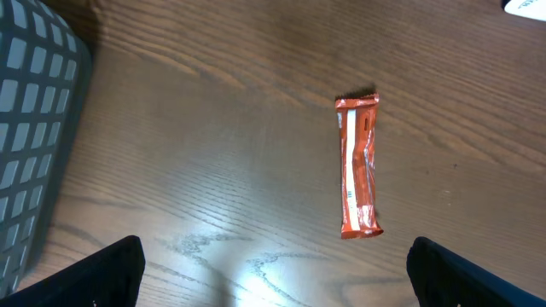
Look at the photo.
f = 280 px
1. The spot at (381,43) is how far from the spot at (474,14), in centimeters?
12 cm.
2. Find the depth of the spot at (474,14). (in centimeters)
35 cm.
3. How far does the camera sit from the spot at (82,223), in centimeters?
36 cm.
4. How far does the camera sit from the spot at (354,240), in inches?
14 in.
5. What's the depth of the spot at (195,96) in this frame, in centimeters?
35 cm.
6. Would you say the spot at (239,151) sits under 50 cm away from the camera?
Yes.
